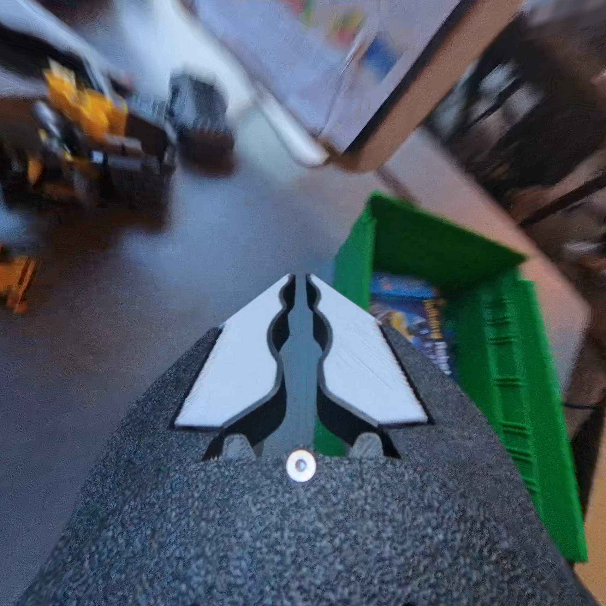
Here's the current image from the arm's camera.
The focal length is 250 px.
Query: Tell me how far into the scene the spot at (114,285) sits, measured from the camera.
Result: 24.1 cm
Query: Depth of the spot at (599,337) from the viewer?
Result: 159.5 cm
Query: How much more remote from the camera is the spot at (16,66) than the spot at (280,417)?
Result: 5.2 cm
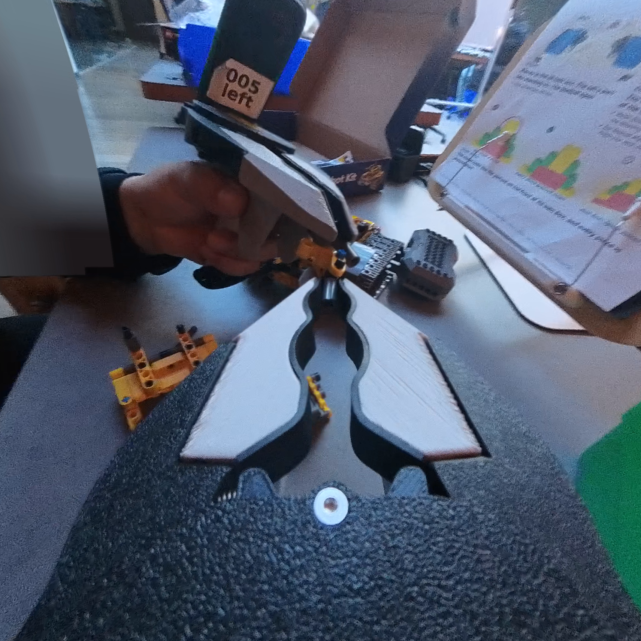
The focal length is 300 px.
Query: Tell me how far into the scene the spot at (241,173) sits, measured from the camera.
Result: 15.6 cm
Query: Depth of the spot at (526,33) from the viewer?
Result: 322.4 cm
